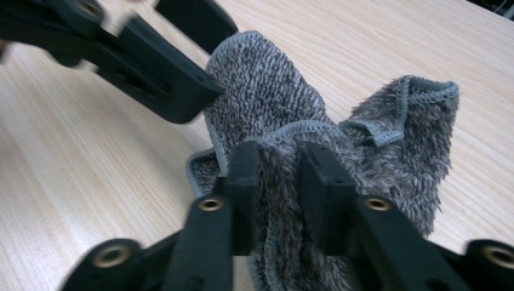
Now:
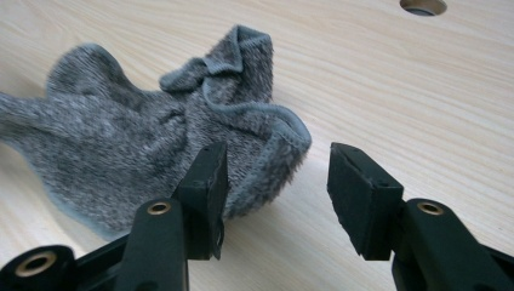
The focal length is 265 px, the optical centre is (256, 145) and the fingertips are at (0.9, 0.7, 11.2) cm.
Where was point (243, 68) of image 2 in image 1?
[405, 127]
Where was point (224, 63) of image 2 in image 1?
[383, 123]
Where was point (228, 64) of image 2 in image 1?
[385, 124]
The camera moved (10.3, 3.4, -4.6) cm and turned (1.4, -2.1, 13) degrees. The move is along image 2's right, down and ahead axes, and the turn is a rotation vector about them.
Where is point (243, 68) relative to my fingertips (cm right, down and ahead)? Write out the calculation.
Match in image 1: (405, 127)
Lens distortion: small
With the camera's turn undone = (405, 127) rotated by (-1.4, 2.1, -13) degrees = (410, 98)
Parallax in x = 410 − 243 = 167 px
Pixels from centre = 410 − 256 = 154 px
Depth = (focal length × move right − pixels from centre × move ahead) / parallax = (265 × 10.3 − 154 × (-4.6)) / 167 = (2729.5 − (-708.4)) / 167 = 3437.9 / 167 = 20.6 cm
Right of the camera = (x − centre x) × depth / focal length = (243 − 256) × 20.6 / 265 = -1.0 cm
Down from the camera = (y − centre y) × depth / focal length = (68 − 145) × 20.6 / 265 = -6.0 cm
Offset = (right, down, depth) − fingertips = (-1.0, -6.0, 20.6) − (0.9, 0.7, 11.2) = (-1.9, -6.7, 9.4) cm
Between the fingers? no
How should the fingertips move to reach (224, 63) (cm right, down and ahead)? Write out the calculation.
Match in image 1: (383, 123)
Lens distortion: small
With the camera's turn undone = (383, 123) rotated by (-1.4, 2.1, -13) degrees = (387, 100)
Parallax in x = 387 − 224 = 163 px
Pixels from centre = 387 − 256 = 131 px
Depth = (focal length × move right − pixels from centre × move ahead) / parallax = (265 × 10.3 − 131 × (-4.6)) / 163 = (2729.5 − (-602.6)) / 163 = 3332.1 / 163 = 20.4 cm
Right of the camera = (x − centre x) × depth / focal length = (224 − 256) × 20.4 / 265 = -2.5 cm
Down from the camera = (y − centre y) × depth / focal length = (63 − 145) × 20.4 / 265 = -6.3 cm
Offset = (right, down, depth) − fingertips = (-2.5, -6.3, 20.4) − (0.9, 0.7, 11.2) = (-3.4, -7.0, 9.2) cm
Between the fingers? no
